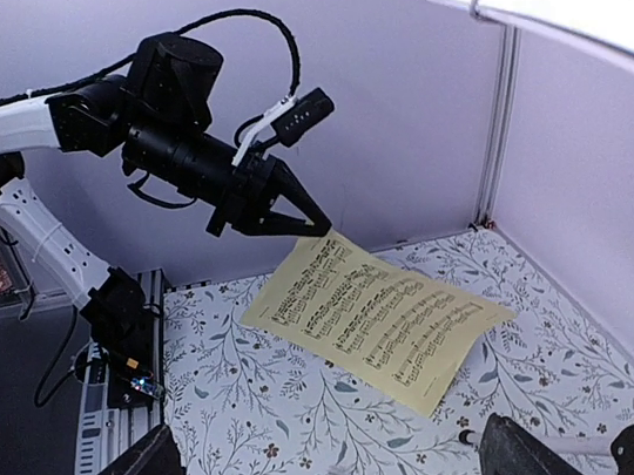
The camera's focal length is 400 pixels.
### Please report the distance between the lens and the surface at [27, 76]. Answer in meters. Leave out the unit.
0.491

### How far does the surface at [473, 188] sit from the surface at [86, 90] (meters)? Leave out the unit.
0.799

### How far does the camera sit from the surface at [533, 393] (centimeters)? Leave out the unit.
48.6

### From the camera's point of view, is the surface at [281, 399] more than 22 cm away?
yes

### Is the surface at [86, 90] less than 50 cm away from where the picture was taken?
yes

